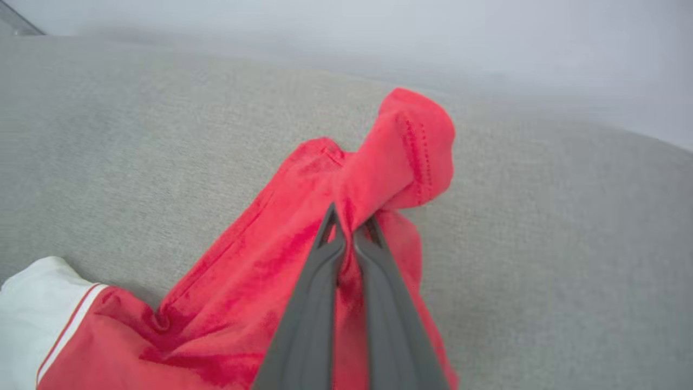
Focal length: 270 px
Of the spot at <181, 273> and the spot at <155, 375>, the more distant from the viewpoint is the spot at <181, 273>.
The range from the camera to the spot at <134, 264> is twenty-two centimetres.
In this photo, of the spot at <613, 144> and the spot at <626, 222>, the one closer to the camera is the spot at <626, 222>.
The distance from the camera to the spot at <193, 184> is twenty-five centimetres.
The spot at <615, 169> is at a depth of twenty-six centimetres.
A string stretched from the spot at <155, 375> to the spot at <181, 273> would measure eight centimetres.
